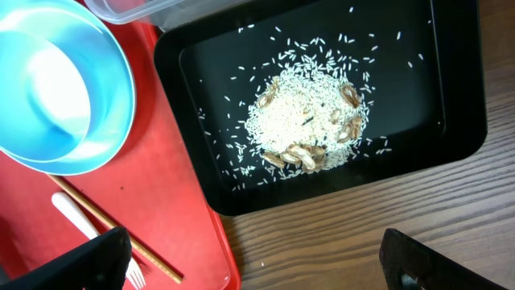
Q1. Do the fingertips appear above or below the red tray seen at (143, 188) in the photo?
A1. Below

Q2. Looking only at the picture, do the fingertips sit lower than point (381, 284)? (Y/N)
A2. N

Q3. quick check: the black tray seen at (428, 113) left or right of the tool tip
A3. Right

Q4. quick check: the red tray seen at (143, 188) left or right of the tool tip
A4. Left

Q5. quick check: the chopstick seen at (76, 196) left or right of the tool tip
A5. Left

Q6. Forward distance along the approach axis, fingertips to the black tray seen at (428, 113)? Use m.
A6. 0.186 meters

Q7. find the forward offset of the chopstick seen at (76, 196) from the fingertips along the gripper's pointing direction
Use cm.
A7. 18.3 centimeters

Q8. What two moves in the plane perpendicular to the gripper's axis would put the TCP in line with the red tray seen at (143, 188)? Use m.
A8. Left by 0.133 meters, then down by 0.105 meters

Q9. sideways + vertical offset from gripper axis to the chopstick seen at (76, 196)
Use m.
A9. Left by 0.216 meters, then down by 0.114 meters

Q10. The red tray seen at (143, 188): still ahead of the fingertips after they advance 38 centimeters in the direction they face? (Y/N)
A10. N

